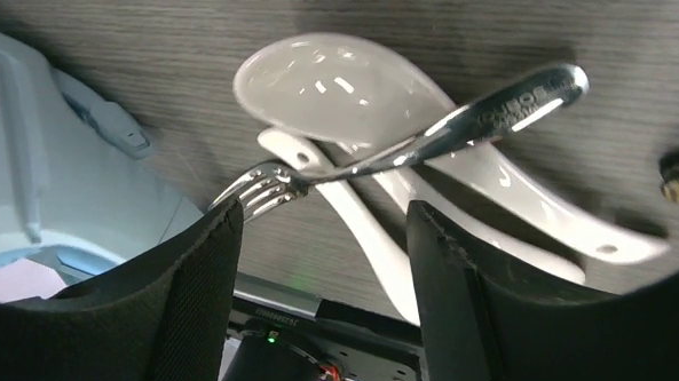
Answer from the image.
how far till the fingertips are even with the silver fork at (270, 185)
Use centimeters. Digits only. 3.2
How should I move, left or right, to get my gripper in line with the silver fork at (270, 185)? left
